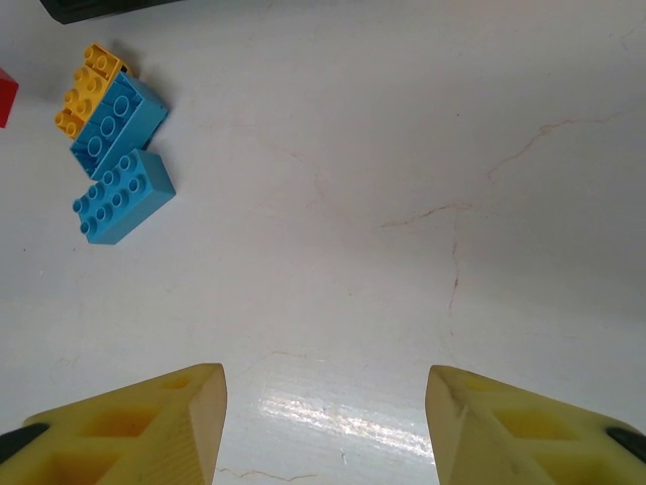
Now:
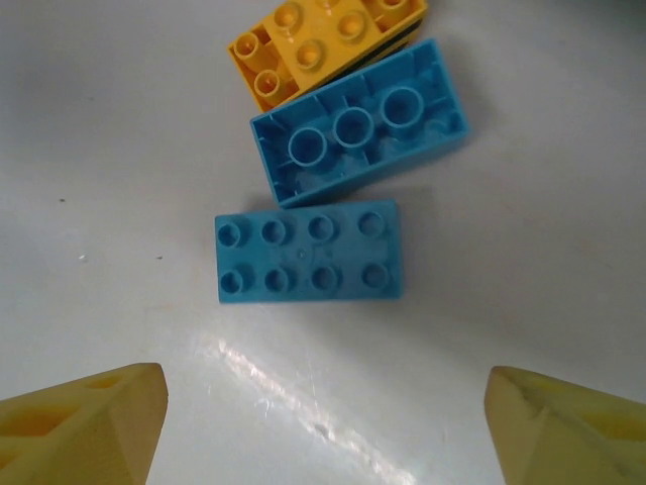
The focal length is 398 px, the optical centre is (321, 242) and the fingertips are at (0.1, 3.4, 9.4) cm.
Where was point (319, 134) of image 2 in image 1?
[97, 138]
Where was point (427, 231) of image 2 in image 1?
[172, 157]
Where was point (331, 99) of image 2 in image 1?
[96, 119]
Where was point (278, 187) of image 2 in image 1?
[88, 171]
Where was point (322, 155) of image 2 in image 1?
[101, 146]
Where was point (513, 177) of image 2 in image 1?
[198, 110]
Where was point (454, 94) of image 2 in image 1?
[136, 89]
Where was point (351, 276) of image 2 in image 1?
[128, 190]
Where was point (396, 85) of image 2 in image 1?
[117, 97]
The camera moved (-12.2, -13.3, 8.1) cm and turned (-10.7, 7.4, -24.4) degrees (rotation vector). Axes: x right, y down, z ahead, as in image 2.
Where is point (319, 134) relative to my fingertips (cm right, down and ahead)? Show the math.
In image 1: (97, 138)
Lens distortion: small
With the camera's turn undone = (97, 138) rotated by (10.7, -7.4, 24.4) degrees = (93, -71)
Shift in x = 93 - 319 = -226 px
Pixels from centre = 93 - 321 = -228 px
Depth = (focal length × move right - pixels from centre × move ahead) / shift = (398 × (-12.2) - (-228) × 8.1) / (-226) = (-4855.6 - (-1846.8)) / (-226) = -3008.8 / (-226) = 13.3 cm
Right of the camera = (x - centre x) × depth / focal length = (319 - 321) × 13.3 / 398 = -0.1 cm
Down from the camera = (y - centre y) × depth / focal length = (134 - 242) × 13.3 / 398 = -3.6 cm
Offset = (right, down, depth) - fingertips = (-0.1, -3.6, 13.3) - (0.1, 3.4, 9.4) = (-0.2, -7.0, 3.9) cm
Between the fingers? no
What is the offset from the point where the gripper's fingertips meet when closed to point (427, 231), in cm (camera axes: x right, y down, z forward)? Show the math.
In image 1: (172, 157)
Lens distortion: small
With the camera's turn undone = (172, 157) rotated by (10.7, -7.4, 24.4) degrees = (170, -5)
Shift in x = 170 - 427 = -257 px
Pixels from centre = 170 - 321 = -151 px
Depth = (focal length × move right - pixels from centre × move ahead) / shift = (398 × (-12.2) - (-151) × 8.1) / (-257) = (-4855.6 - (-1223.1)) / (-257) = -3632.5 / (-257) = 14.1 cm
Right of the camera = (x - centre x) × depth / focal length = (427 - 321) × 14.1 / 398 = 3.8 cm
Down from the camera = (y - centre y) × depth / focal length = (231 - 242) × 14.1 / 398 = -0.4 cm
Offset = (right, down, depth) - fingertips = (3.8, -0.4, 14.1) - (0.1, 3.4, 9.4) = (3.7, -3.8, 4.7) cm
Between the fingers? no
